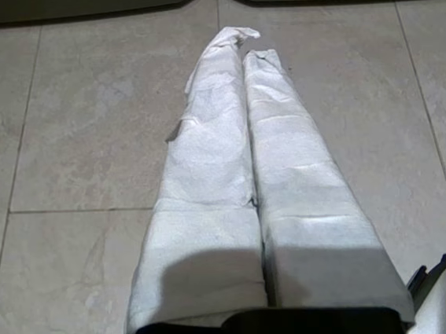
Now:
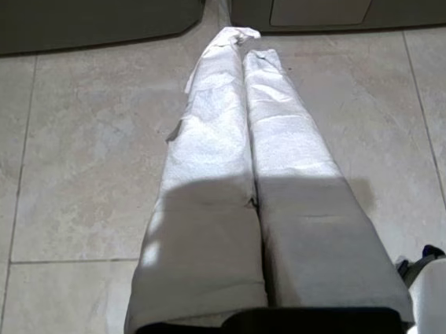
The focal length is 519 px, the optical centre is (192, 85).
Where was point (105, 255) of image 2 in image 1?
[103, 205]
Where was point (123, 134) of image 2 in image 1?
[122, 95]
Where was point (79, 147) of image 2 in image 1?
[79, 107]
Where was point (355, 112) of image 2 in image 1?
[349, 74]
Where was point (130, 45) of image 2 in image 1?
[131, 15]
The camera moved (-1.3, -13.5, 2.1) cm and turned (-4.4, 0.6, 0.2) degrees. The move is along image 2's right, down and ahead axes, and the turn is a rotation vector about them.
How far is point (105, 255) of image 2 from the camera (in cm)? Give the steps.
Match in image 1: (103, 205)
Lens distortion: small
Without the rotation = (103, 205) rotated by (4.4, -0.6, -0.2) degrees = (99, 164)
Shift in y = 164 − 255 = -91 px
Pixels from centre = 164 − 85 = 79 px
Depth = (focal length × move down − pixels from centre × move ahead) / shift = (519 × (-13.5) − 79 × 2.1) / (-91) = (-7006.5 − 165.9) / (-91) = -7172.4 / (-91) = 78.8 cm
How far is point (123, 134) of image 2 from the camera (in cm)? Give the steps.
Match in image 1: (122, 95)
Lens distortion: small
Without the rotation = (122, 95) rotated by (4.4, -0.6, -0.2) degrees = (116, 55)
Shift in y = 55 − 134 = -79 px
Pixels from centre = 55 − 85 = -30 px
Depth = (focal length × move down − pixels from centre × move ahead) / shift = (519 × (-13.5) − (-30) × 2.1) / (-79) = (-7006.5 − (-63)) / (-79) = -6943.5 / (-79) = 87.9 cm
